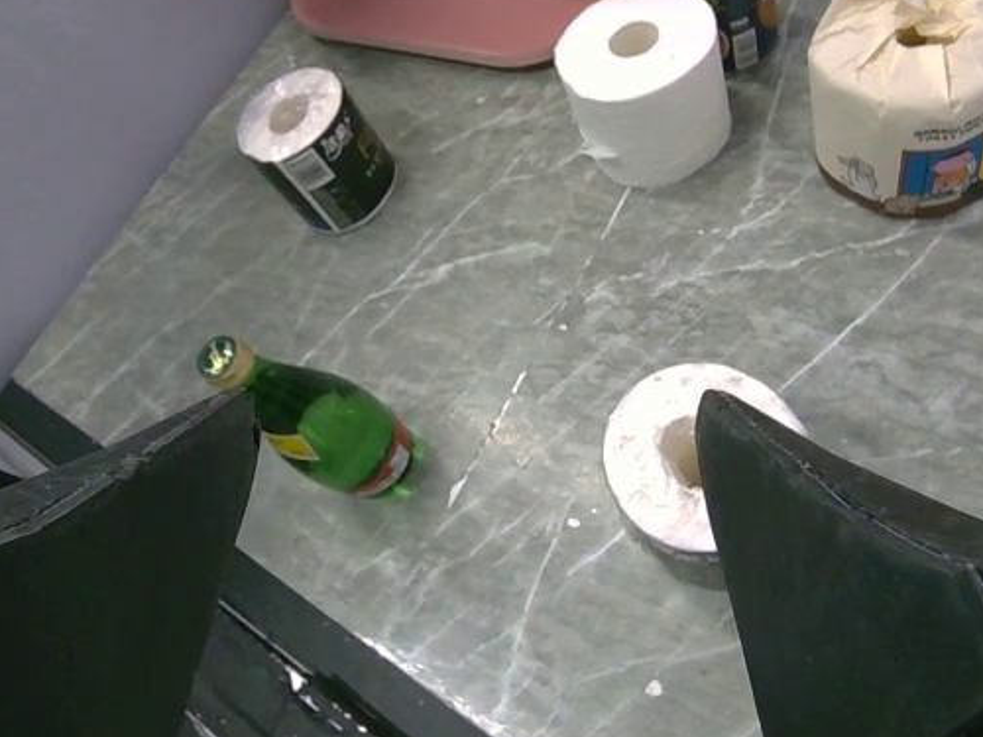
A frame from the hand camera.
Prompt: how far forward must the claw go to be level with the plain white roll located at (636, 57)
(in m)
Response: 0.391m

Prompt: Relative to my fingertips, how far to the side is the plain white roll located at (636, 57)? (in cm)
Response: 9.5cm right

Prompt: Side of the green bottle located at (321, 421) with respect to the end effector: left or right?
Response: Left

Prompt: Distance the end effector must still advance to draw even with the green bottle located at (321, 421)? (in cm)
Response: 16.8cm

